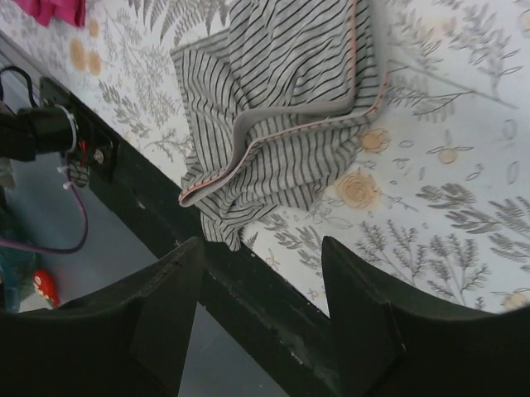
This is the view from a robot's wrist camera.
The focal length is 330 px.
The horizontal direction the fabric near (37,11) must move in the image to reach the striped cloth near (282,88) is right.
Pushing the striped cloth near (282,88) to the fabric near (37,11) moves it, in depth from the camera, farther
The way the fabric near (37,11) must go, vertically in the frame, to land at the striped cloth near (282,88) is down.
